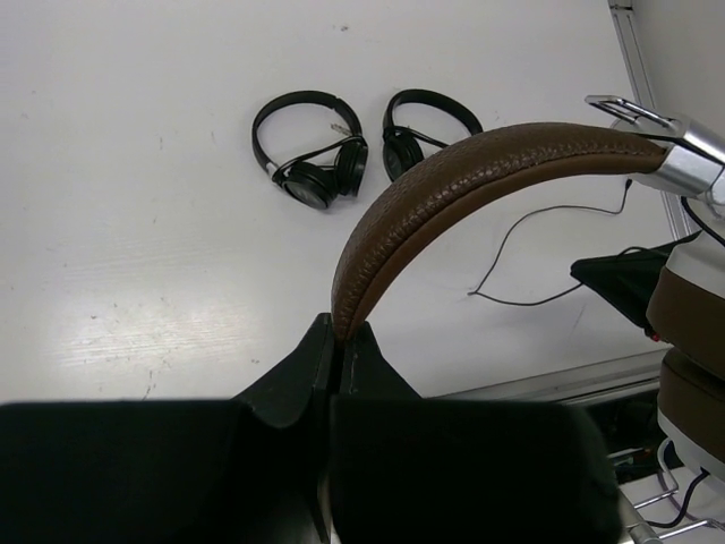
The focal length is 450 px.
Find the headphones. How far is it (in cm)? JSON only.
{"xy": [310, 184], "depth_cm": 53.7}
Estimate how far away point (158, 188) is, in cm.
54.9
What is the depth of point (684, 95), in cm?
79.7
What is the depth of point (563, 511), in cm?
2.9
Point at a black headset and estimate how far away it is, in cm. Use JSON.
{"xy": [401, 150], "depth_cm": 57.8}
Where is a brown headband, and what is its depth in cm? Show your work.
Location: (492, 164)
Edge pixels: (334, 277), (606, 128)
Apparent size = sqrt((606 - 334)**2 + (277 - 128)**2) = 310 px
Physical size ~ 7.7 cm
Depth = focal length * physical size / apparent size = 450 * 7.7 / 310 = 11.2 cm
